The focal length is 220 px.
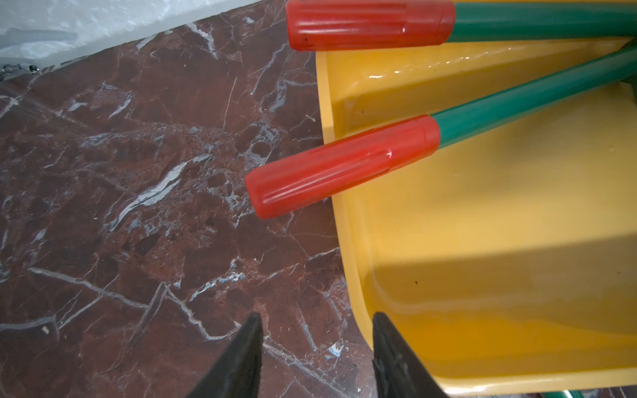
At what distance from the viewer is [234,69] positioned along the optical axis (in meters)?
0.251

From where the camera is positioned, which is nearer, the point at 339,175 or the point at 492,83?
the point at 339,175

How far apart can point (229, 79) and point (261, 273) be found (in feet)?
0.655

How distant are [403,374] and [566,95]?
0.210 meters

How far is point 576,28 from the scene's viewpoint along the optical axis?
0.171 metres

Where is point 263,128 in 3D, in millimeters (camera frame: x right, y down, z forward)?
(-56, -68, 234)

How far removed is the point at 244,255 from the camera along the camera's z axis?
0.211 meters

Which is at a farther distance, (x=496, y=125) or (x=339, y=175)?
(x=496, y=125)

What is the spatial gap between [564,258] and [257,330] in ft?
0.792

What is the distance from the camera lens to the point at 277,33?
0.254 meters

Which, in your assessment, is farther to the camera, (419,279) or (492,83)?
(492,83)

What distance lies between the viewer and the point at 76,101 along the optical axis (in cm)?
26.5

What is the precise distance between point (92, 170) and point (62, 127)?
0.236 feet

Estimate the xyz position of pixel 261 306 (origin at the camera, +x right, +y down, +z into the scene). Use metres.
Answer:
(-0.050, 0.092, 0.201)

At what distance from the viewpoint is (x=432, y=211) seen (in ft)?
0.640

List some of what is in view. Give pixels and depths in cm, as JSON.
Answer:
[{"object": "storage box", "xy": [324, 87], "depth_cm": 15.4}]

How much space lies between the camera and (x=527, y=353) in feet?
0.426

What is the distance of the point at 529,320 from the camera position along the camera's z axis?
0.162 metres
